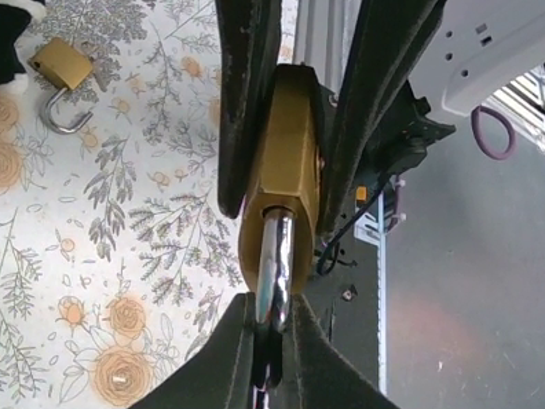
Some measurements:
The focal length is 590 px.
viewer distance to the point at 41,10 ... 0.45 m.
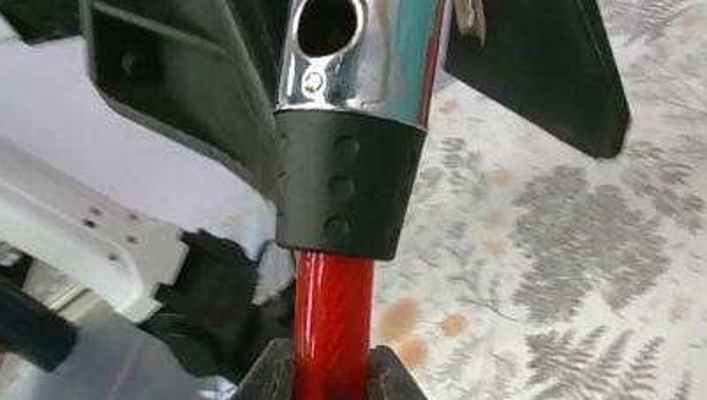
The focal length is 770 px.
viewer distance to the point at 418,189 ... 0.68 m.
